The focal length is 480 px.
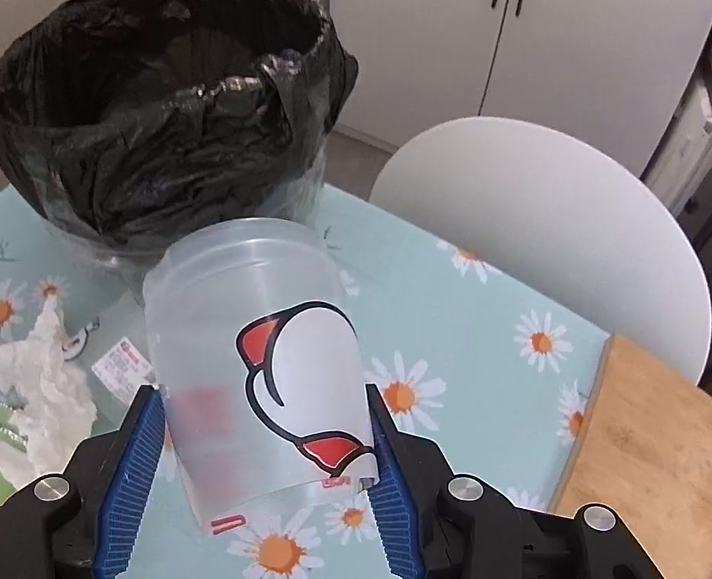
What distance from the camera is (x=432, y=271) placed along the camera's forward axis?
0.401m

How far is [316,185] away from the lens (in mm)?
342

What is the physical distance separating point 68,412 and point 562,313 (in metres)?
0.382

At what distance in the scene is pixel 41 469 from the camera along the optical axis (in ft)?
0.657

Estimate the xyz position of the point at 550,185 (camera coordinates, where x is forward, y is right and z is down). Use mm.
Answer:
(431, 193, -97)

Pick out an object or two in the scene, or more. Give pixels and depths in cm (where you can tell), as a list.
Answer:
- white chair (549, 213): 43.6 cm
- bin (168, 112): 18.9 cm
- daisy-print cloth (455, 322): 37.6 cm
- wooden cutting board (673, 486)
- clear plastic cup (253, 353)

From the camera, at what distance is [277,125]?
218 millimetres

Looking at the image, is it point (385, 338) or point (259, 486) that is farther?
point (385, 338)

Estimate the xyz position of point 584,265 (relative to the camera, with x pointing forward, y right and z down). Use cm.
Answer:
(42.9, 22.4, -2.1)

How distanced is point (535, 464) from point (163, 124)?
0.322m

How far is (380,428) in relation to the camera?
10.9 centimetres

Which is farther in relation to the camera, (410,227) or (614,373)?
(410,227)

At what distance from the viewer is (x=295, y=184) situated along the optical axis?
0.951 ft

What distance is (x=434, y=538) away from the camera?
0.242 feet

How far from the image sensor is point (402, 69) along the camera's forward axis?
129.0 centimetres

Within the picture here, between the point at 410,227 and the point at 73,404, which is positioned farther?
the point at 410,227

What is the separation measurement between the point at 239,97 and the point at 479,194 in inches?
12.00

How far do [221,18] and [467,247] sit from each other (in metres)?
0.315
